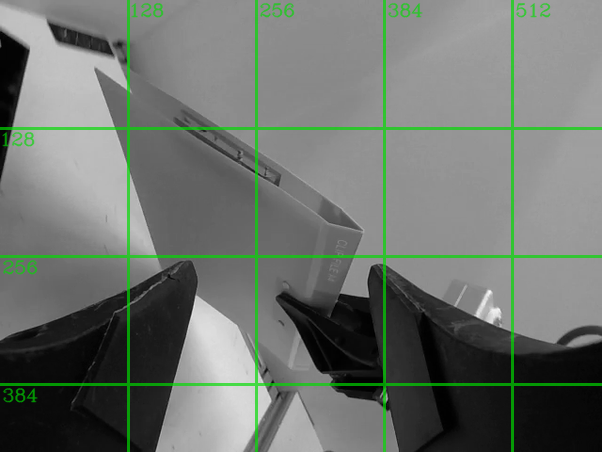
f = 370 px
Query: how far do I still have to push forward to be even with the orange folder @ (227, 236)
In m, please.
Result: 0.121
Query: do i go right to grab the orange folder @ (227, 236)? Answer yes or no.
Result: No
